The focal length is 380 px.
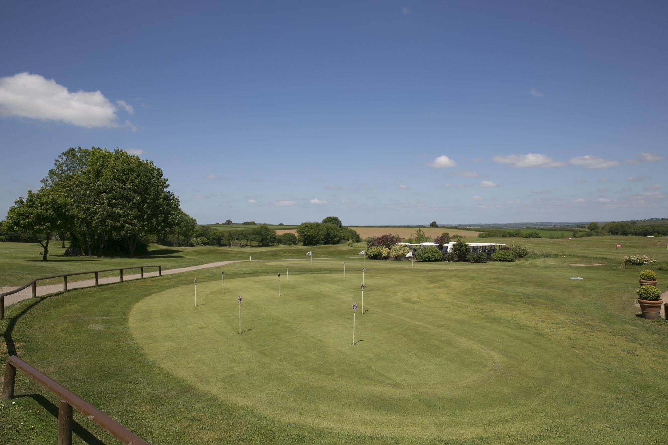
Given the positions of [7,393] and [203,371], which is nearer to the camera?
[7,393]

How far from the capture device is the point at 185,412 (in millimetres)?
8867

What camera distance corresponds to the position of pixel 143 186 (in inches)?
2307

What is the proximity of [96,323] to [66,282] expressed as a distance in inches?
319

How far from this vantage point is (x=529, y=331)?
55.5 ft

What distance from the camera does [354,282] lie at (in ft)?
96.6

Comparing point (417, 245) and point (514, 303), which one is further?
point (417, 245)

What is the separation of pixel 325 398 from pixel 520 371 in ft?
22.0

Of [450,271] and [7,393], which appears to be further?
[450,271]

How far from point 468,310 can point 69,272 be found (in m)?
31.6

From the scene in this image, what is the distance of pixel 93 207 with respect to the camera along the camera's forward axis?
53.0m

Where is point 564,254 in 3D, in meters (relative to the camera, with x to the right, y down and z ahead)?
(36.14, 4.95, 58.84)

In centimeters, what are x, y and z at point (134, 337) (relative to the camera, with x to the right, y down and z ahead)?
(-787, 456, 1484)

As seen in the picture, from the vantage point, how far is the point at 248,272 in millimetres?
37531

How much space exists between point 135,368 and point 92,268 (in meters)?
29.3

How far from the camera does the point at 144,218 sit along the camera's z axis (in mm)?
57188

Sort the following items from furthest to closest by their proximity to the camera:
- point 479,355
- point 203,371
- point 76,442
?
point 479,355
point 203,371
point 76,442

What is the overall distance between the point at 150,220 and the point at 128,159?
12.5m

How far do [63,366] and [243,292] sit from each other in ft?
45.8

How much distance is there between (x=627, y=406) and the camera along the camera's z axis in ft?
32.4

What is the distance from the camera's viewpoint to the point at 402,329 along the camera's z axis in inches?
655

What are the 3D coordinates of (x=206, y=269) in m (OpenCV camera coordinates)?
(-13.36, 4.93, 39.19)

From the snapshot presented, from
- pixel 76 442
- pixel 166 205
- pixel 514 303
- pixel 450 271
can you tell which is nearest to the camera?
pixel 76 442
